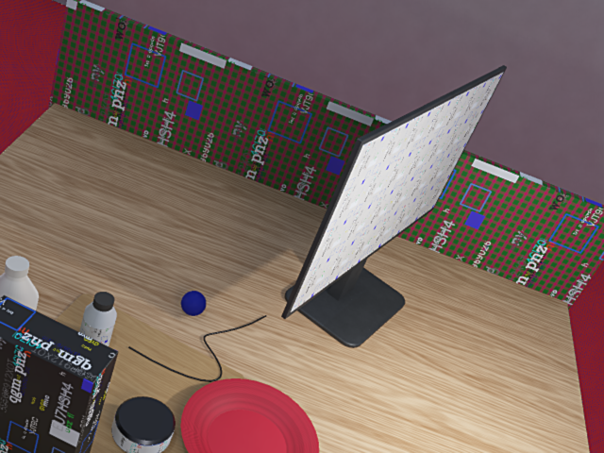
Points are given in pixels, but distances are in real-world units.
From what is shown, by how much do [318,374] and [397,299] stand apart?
0.291 meters

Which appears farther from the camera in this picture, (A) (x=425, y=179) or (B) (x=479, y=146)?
(B) (x=479, y=146)

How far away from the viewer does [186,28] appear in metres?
4.146

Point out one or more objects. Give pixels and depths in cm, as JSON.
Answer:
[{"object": "monitor", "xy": [382, 208], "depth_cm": 138.8}]

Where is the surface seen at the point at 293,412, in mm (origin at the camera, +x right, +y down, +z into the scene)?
(-12, 288, 1278)

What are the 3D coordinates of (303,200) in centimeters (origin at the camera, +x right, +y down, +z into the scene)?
(0.3, -5.6, 180.0)

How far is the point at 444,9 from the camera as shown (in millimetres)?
3754

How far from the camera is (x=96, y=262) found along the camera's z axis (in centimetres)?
143.1

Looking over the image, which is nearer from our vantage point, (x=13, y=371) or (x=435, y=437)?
(x=13, y=371)

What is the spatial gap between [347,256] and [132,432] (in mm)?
461

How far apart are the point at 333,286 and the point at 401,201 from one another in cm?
21.0

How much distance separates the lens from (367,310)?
1556 mm

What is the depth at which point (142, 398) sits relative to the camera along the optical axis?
1.182 metres

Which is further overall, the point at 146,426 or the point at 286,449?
the point at 286,449

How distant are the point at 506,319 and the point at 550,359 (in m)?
0.118

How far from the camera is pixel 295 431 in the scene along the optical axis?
125.8 cm

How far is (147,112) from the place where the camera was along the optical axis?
5.759ft

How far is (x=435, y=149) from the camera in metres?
1.450
